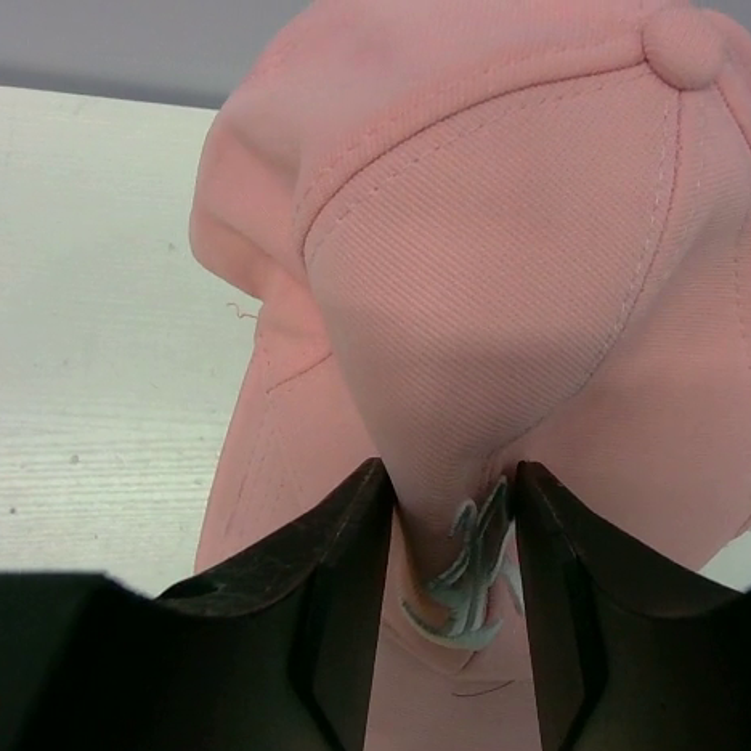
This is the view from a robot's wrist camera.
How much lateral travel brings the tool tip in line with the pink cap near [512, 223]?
1.3 cm right

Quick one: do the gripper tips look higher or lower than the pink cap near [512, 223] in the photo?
lower

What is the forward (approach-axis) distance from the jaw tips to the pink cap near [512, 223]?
around 1.1 cm

